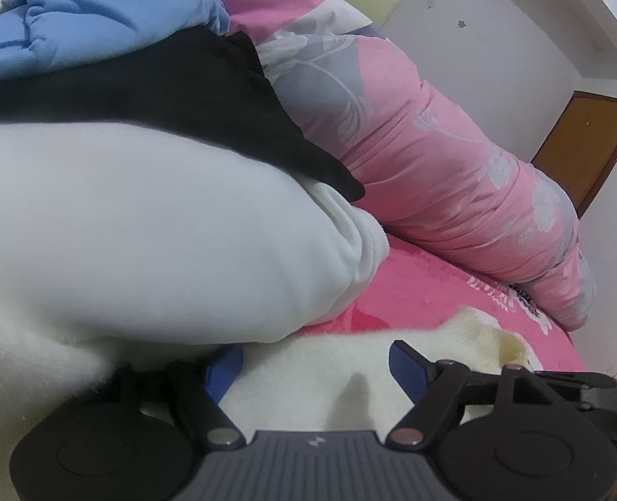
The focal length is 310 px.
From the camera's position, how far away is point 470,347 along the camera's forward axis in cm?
24.1

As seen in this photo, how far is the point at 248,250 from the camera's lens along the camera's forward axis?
0.095 meters

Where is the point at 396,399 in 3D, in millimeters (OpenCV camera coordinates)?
(50, 83, 157)

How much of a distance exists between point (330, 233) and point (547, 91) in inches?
111.68

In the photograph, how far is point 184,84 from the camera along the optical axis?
115mm

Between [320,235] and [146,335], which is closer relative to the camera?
[146,335]

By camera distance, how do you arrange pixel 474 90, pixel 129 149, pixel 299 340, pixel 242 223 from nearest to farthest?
pixel 129 149
pixel 242 223
pixel 299 340
pixel 474 90

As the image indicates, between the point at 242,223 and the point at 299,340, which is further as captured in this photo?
the point at 299,340

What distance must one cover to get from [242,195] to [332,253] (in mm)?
50

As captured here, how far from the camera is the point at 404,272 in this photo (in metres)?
0.327

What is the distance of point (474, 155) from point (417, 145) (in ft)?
0.330

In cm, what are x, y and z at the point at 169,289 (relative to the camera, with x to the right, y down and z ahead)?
(-3.6, 1.0, 7.5)

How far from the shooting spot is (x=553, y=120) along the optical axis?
6.017ft

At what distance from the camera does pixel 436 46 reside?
175.8cm

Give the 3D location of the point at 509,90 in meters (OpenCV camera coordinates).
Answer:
(1.535, -1.280, 1.807)

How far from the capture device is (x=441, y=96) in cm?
34.5

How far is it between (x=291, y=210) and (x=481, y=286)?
0.436 metres

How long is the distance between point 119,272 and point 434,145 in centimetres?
32.8

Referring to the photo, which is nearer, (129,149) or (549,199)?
(129,149)

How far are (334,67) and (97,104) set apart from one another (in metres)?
0.241

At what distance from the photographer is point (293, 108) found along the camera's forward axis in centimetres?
26.1

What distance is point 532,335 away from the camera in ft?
1.423

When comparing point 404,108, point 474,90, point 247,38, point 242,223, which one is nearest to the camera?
point 242,223
